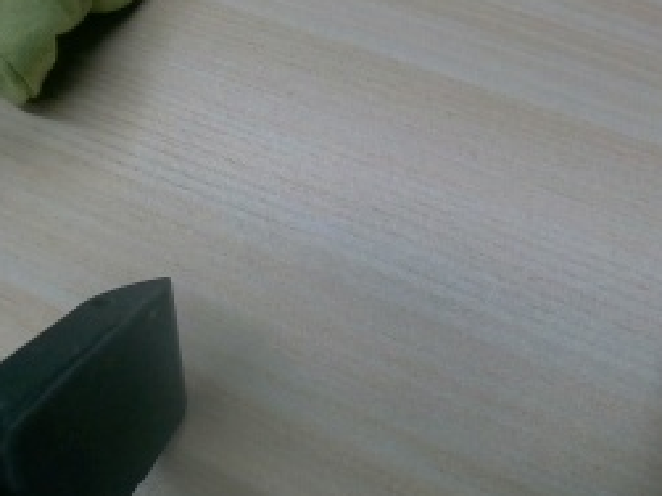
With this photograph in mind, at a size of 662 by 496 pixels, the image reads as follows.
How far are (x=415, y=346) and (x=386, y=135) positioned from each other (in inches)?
1.85

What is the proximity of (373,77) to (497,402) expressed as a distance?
7.7 centimetres

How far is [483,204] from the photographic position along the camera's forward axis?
11.1cm

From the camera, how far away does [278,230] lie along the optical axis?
11.4 centimetres

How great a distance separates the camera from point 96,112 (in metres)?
0.133

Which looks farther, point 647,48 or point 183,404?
point 647,48

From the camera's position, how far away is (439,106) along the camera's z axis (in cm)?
12.4

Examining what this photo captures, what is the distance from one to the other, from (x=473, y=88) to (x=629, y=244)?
4.8cm

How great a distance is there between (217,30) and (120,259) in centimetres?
6.2

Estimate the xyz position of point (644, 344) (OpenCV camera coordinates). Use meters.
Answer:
(0.055, 0.017, 0.095)

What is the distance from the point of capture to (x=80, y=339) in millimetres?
69

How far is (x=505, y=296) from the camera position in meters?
0.102

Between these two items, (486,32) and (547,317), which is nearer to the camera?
(547,317)

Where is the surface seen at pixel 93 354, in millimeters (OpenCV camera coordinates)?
(-26, 12, 67)

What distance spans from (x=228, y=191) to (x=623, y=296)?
0.079m

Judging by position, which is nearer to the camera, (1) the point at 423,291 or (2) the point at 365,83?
(1) the point at 423,291

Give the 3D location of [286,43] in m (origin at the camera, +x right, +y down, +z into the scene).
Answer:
(-0.010, -0.048, 0.138)

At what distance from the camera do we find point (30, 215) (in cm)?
12.2

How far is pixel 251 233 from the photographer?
0.375ft

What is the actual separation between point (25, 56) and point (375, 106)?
0.225ft

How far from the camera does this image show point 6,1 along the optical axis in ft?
0.386
